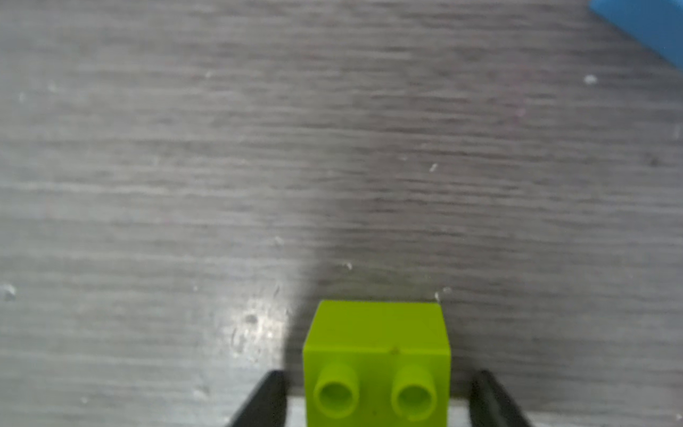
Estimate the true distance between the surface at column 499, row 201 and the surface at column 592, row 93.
3.0cm

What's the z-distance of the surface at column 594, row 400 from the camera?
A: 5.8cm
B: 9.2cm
B

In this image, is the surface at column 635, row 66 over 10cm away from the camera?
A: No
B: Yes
A

